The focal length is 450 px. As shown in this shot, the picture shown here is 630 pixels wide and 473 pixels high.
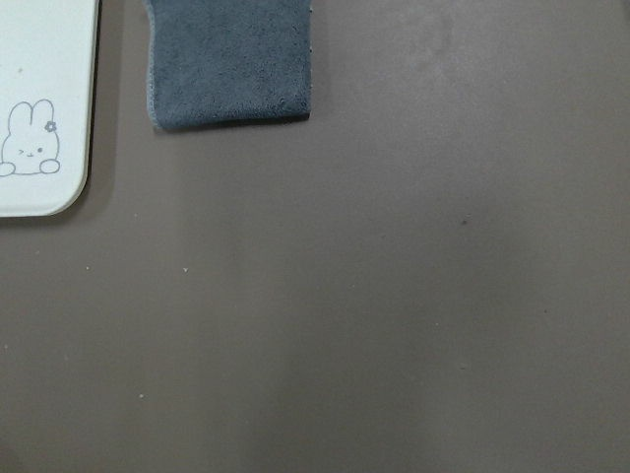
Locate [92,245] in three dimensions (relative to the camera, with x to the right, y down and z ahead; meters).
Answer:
(-0.172, 0.008, 0.348)

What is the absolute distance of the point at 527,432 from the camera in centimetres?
28.3

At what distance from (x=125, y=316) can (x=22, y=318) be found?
8.7 cm

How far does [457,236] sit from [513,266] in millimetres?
40

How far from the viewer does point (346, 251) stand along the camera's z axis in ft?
1.038

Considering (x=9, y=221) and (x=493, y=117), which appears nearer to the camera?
(x=493, y=117)

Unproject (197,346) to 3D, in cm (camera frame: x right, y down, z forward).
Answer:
(-8.5, 7.9, 32.5)

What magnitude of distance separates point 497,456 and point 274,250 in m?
0.196

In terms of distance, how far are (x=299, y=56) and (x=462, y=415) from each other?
27.0cm

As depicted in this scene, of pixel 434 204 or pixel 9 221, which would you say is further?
pixel 9 221

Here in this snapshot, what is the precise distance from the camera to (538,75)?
12.22 inches

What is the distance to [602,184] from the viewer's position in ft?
0.967

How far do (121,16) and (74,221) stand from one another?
0.566 feet

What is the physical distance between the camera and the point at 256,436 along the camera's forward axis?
0.310 meters

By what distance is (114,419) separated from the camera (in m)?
0.327

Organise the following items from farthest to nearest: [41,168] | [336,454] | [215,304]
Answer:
[41,168]
[215,304]
[336,454]

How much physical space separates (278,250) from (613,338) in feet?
0.731

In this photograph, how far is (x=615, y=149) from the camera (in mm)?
296

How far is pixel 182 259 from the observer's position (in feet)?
1.100

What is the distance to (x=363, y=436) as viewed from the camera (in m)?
0.299

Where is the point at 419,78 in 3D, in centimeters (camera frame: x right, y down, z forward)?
(7.4, -11.1, 32.4)

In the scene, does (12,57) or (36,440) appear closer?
(36,440)

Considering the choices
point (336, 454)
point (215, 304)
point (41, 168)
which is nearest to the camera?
point (336, 454)
